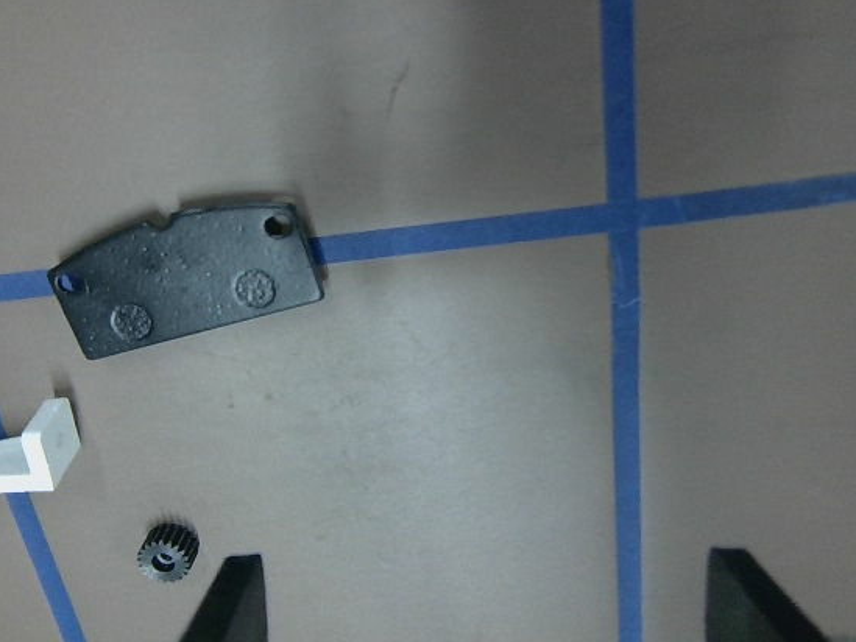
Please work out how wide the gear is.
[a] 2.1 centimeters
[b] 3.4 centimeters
a
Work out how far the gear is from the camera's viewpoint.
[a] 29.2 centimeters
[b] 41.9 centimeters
a
